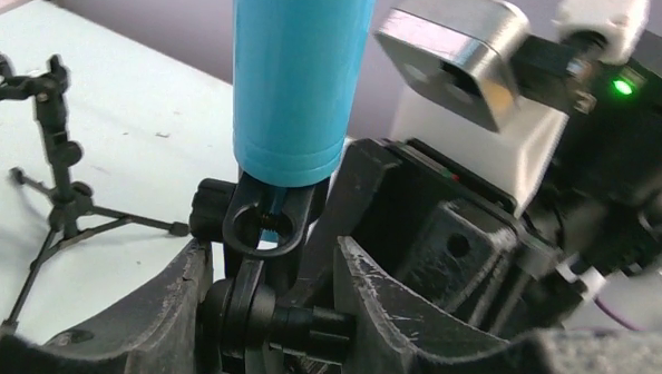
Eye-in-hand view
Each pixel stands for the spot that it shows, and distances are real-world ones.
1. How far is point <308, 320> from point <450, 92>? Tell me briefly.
Looks like 3.5 in.
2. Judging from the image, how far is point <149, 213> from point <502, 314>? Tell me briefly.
Around 16.5 in, point to point.
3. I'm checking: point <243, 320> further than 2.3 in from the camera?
Yes.
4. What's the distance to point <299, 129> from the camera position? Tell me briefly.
Maybe 4.4 in.
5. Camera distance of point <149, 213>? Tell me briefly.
Roughly 19.9 in.
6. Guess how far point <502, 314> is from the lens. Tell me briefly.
I'd say 6.9 in.
